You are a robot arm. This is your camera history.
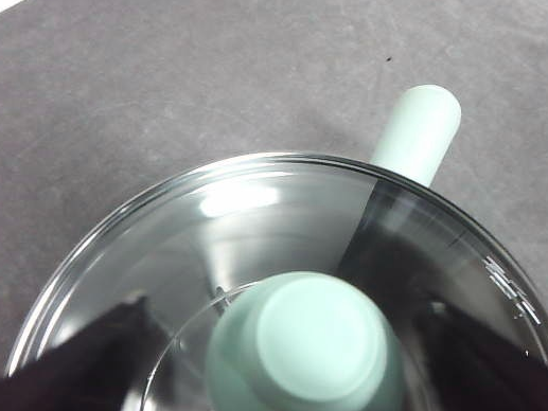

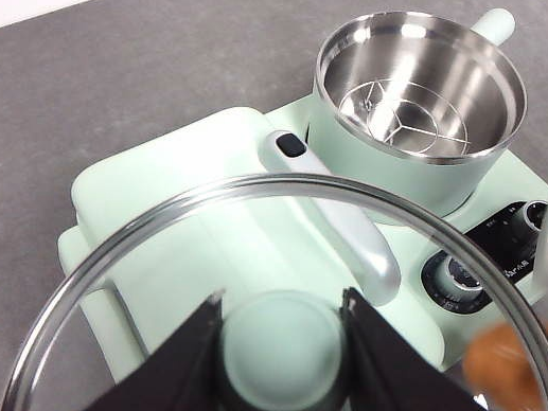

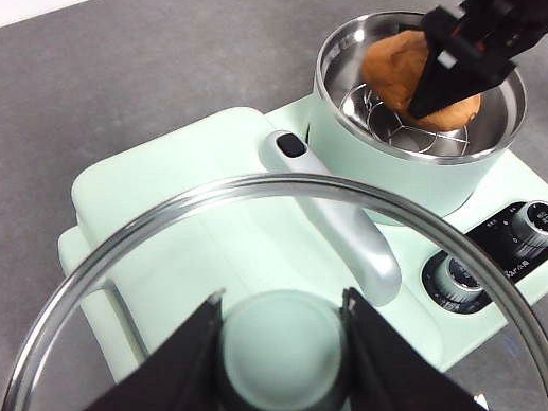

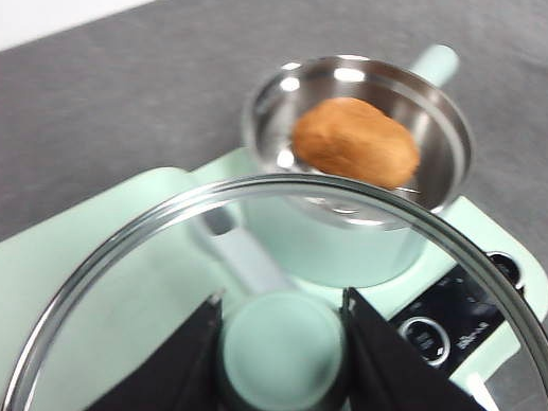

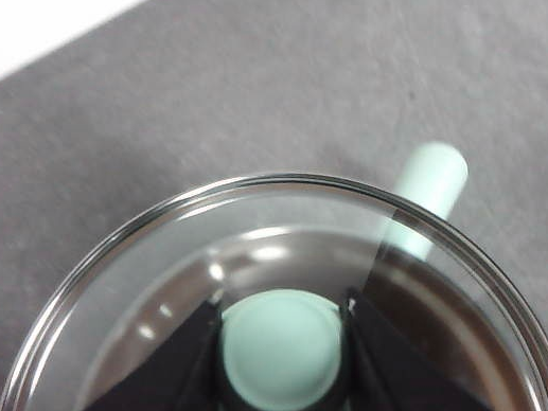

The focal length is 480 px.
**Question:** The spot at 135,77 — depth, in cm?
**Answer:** 44 cm

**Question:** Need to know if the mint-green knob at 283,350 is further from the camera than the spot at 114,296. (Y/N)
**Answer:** N

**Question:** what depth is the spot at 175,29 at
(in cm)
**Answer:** 47 cm

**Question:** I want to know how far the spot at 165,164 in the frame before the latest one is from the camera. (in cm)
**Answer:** 47 cm

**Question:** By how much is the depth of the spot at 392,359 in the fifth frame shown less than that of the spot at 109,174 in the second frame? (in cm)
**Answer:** 27 cm

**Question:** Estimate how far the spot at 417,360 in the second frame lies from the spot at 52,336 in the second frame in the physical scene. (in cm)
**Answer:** 11 cm

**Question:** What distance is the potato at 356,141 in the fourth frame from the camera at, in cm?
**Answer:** 33 cm

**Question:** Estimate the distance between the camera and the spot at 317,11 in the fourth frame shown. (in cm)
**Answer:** 64 cm

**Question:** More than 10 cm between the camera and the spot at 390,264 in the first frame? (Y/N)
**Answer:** Y

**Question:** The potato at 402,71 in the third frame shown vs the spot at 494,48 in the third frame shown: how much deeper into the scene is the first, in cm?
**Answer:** 5 cm

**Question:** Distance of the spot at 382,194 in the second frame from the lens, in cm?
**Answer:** 16 cm

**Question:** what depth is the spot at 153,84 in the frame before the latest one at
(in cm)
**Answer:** 53 cm

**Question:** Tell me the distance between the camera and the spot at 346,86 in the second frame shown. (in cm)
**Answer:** 39 cm

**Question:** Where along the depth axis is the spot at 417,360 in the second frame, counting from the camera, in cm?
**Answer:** 10 cm

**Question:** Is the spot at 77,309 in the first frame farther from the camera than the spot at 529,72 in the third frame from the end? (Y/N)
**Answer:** N

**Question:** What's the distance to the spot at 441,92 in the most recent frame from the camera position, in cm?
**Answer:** 43 cm

